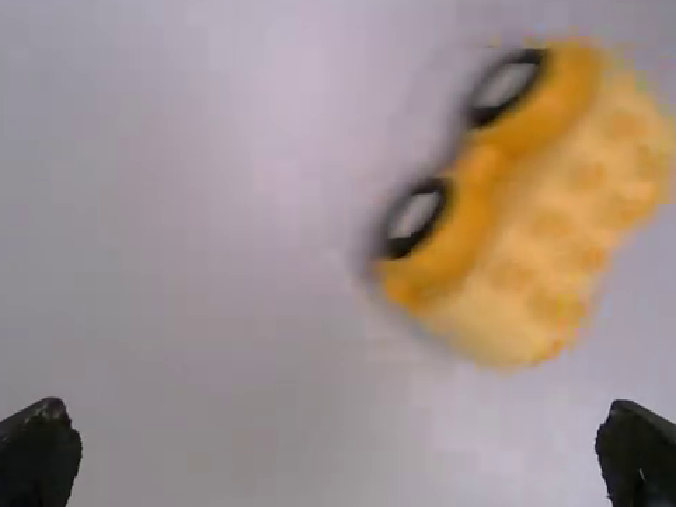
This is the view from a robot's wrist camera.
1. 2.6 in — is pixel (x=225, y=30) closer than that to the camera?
no
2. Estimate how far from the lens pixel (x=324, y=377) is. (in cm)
17.9 cm
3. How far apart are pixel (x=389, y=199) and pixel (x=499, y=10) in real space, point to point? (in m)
0.068 m
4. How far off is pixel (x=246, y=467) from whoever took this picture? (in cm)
18.0 cm
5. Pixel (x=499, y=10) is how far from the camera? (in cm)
16.7 cm
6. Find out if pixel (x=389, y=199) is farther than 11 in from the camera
no
